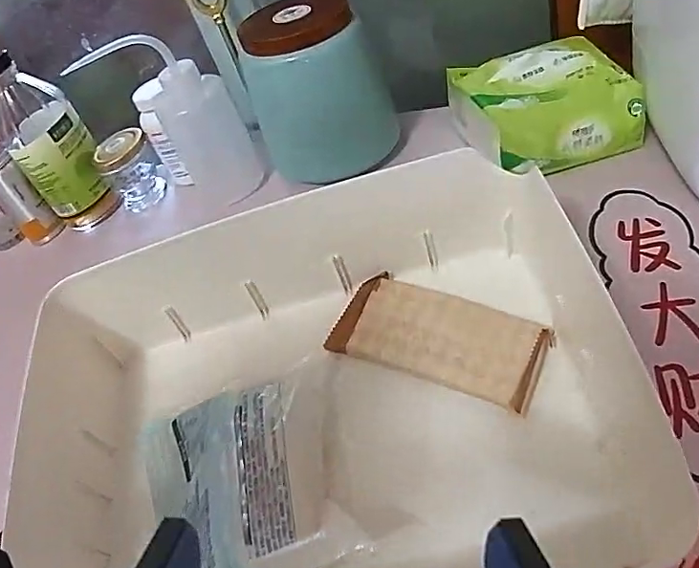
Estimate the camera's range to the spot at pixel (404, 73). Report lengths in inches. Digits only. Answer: 20.8
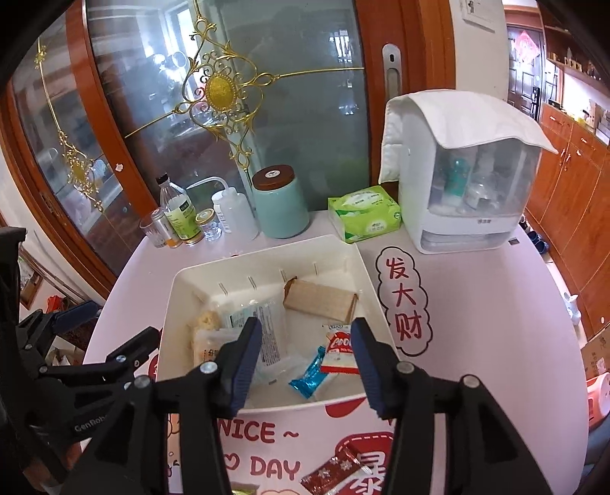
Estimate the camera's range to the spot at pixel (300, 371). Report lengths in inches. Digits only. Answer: 11.7
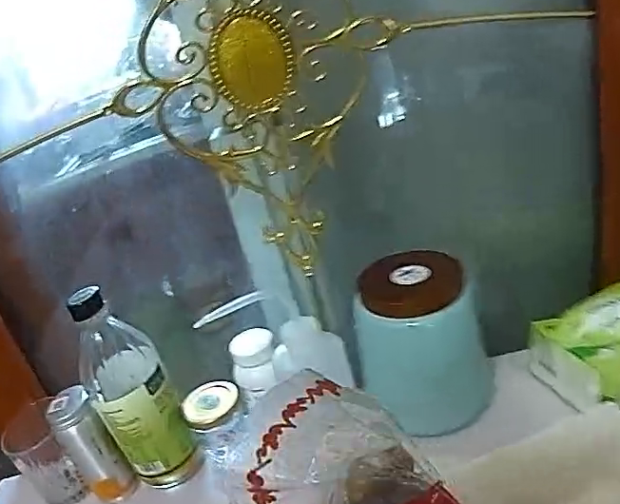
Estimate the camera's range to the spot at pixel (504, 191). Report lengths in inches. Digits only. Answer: 20.8
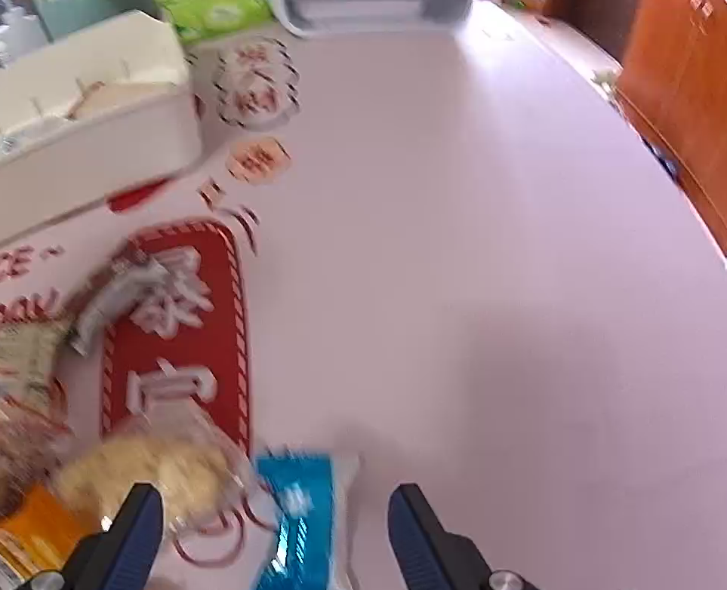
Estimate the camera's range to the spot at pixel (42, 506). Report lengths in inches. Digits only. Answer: 6.1
